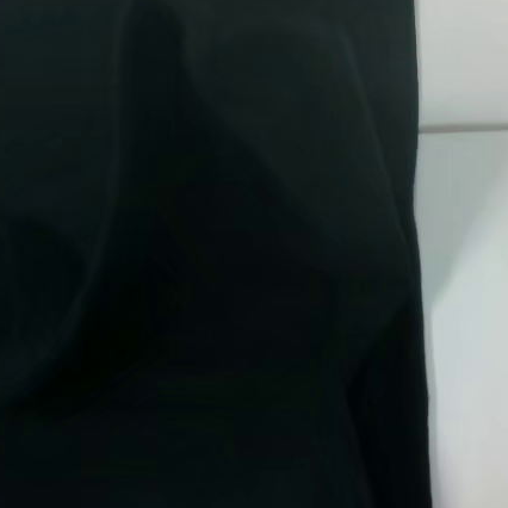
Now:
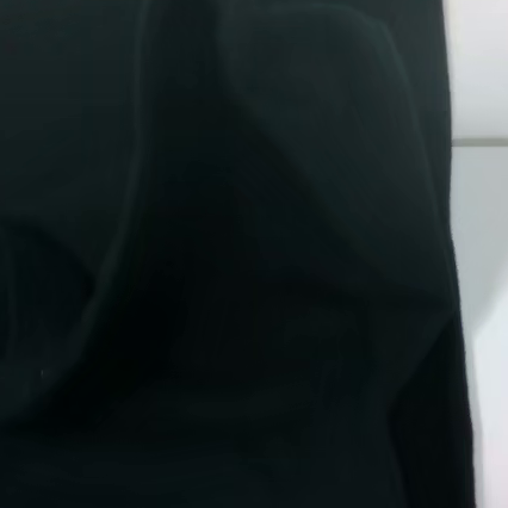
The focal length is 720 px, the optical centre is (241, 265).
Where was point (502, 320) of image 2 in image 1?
[458, 292]
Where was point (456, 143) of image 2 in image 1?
[422, 130]
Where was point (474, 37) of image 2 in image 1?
[438, 26]
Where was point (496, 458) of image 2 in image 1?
[450, 417]
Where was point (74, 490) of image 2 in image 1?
[77, 458]
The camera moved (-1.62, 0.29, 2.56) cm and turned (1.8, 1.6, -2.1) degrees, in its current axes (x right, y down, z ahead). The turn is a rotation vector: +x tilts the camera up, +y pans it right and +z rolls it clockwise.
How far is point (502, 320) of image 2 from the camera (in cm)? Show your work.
In image 1: (458, 292)
Lens distortion: small
With the camera's turn undone = (458, 292) rotated by (-1.8, -1.6, 2.1) degrees = (435, 322)
Shift in x = 435 − 502 = -67 px
Pixels from centre = 435 − 241 = 194 px
Depth = (focal length × move right − pixels from centre × move ahead) / shift = (720 × (-1.62) − 194 × 2.56) / (-67) = (-1166.4 − 496.64) / (-67) = -1663.04 / (-67) = 24.8 cm
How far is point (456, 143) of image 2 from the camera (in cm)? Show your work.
In image 1: (422, 130)
Lens distortion: small
With the camera's turn undone = (422, 130) rotated by (-1.8, -1.6, 2.1) degrees = (404, 160)
Shift in x = 404 − 456 = -52 px
Pixels from centre = 404 − 241 = 163 px
Depth = (focal length × move right − pixels from centre × move ahead) / shift = (720 × (-1.62) − 163 × 2.56) / (-52) = (-1166.4 − 417.28) / (-52) = -1583.68 / (-52) = 30.5 cm
